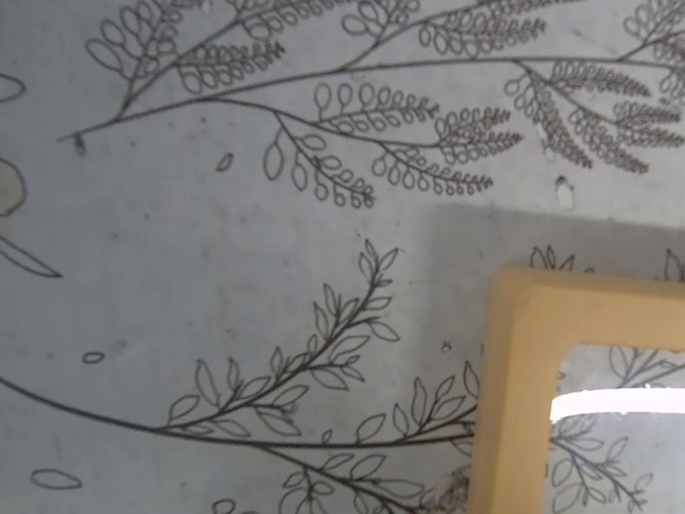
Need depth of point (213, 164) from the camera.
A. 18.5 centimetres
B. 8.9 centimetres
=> B
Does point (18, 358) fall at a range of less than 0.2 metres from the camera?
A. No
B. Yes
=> B
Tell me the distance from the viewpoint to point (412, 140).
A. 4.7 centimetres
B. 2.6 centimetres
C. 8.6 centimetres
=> C
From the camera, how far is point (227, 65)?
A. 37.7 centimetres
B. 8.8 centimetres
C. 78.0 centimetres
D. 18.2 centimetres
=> B
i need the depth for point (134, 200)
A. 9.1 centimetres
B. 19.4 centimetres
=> A
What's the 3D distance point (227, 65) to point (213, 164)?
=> 1.3 centimetres
